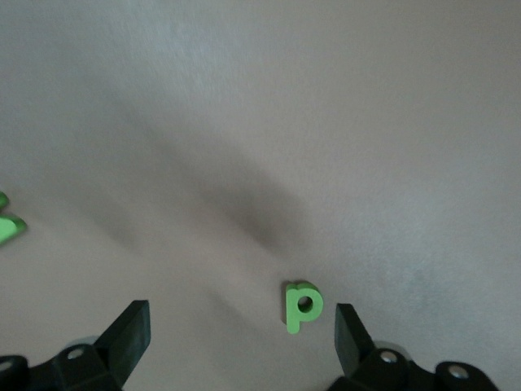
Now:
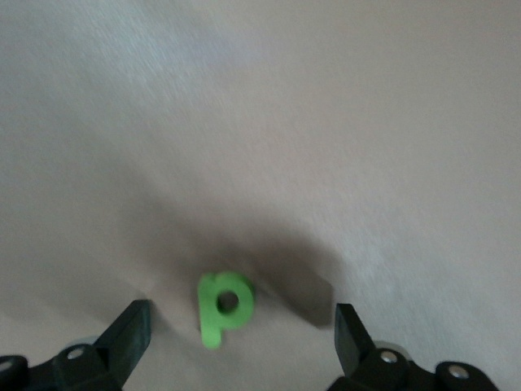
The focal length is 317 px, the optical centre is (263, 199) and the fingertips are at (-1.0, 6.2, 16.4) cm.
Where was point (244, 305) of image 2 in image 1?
[316, 306]
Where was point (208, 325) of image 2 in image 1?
[292, 319]
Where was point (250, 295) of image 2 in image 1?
[321, 300]
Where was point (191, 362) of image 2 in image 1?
[277, 342]
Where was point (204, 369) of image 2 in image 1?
[286, 348]
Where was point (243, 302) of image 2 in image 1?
[316, 304]
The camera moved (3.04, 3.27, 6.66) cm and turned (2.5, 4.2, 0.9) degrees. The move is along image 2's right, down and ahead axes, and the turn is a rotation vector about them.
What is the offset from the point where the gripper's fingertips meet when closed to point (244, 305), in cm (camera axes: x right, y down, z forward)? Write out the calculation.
Same point in image 1: (316, 306)
Lens distortion: small
With the camera's turn undone = (316, 306) rotated by (-2.5, -4.2, -0.9) degrees = (295, 320)
Parallax in x = 295 − 244 = 51 px
Pixels from centre = 295 − 263 = 32 px
Depth = (focal length × move right − pixels from centre × move ahead) / parallax = (317 × 3.04 − 32 × 6.66) / 51 = (963.68 − 213.12) / 51 = 750.56 / 51 = 14.7 cm
Right of the camera = (x − centre x) × depth / focal length = (244 − 263) × 14.7 / 317 = -0.9 cm
Down from the camera = (y − centre y) × depth / focal length = (305 − 199) × 14.7 / 317 = 4.9 cm
From the fingertips = (right, down, depth) − fingertips = (-0.9, 4.9, 14.7) − (-1.0, 6.2, 16.4) = (0.1, -1.3, -1.7) cm
Would the fingertips close on that exact spot? maybe
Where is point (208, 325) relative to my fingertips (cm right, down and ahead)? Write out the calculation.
Same point in image 1: (292, 319)
Lens distortion: small
With the camera's turn undone = (292, 319) rotated by (-2.5, -4.2, -0.9) degrees = (271, 334)
Parallax in x = 271 − 208 = 63 px
Pixels from centre = 271 − 263 = 8 px
Depth = (focal length × move right − pixels from centre × move ahead) / parallax = (317 × 3.04 − 8 × 6.66) / 63 = (963.68 − 53.28) / 63 = 910.4 / 63 = 14.5 cm
Right of the camera = (x − centre x) × depth / focal length = (208 − 263) × 14.5 / 317 = -2.5 cm
Down from the camera = (y − centre y) × depth / focal length = (325 − 199) × 14.5 / 317 = 5.8 cm
From the fingertips = (right, down, depth) − fingertips = (-2.5, 5.8, 14.5) − (-1.0, 6.2, 16.4) = (-1.5, -0.4, -1.9) cm
Would the fingertips close on that exact spot? yes
